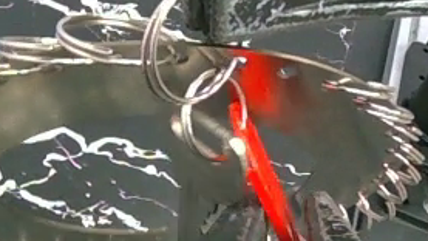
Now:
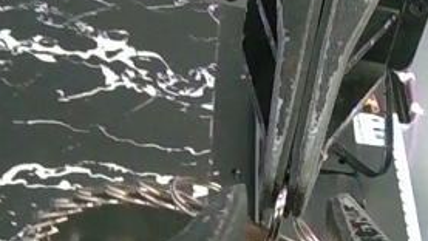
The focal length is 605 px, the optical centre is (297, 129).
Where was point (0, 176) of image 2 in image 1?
[87, 143]
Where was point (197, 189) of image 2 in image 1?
hidden
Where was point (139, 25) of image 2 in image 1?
hidden
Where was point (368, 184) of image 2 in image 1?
out of view
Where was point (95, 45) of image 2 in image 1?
hidden
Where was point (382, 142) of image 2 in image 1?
out of view
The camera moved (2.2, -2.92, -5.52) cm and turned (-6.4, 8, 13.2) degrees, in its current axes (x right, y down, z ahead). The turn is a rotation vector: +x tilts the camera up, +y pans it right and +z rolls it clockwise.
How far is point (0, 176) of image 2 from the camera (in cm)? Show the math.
Same point in image 1: (87, 143)
Lens distortion: small
Without the rotation = (87, 143) rotated by (6.4, -8, -13.2) degrees = (-11, 135)
Parallax in y = 135 - 176 = -41 px
Pixels from centre = 135 - 129 = 6 px
Depth = (focal length · move down - pixels from centre · move ahead) / parallax = (605 · (-2.92) - 6 · (-5.52)) / (-41) = (-1766.6 - (-33.12)) / (-41) = -1733.48 / (-41) = 42.3 cm
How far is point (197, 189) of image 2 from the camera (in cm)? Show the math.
Same point in image 1: hidden, so can't triangulate
Depth by eye ≈ 45.5 cm
